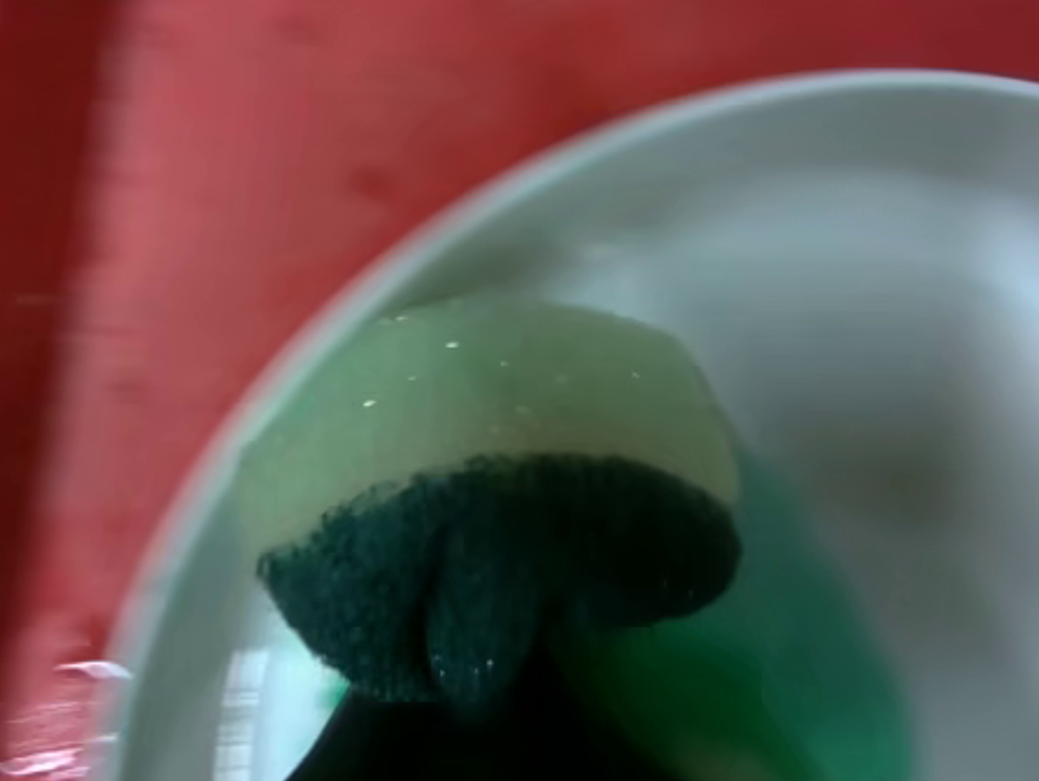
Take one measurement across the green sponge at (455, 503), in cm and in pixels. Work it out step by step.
Physical span ~ 6.1 cm
Endpoints: (271, 591), (705, 386)
Apparent span = sqrt((705 - 271)**2 + (591 - 386)**2) = 480 px
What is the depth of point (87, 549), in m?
0.10
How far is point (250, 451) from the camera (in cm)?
9.1
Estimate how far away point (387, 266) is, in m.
0.10
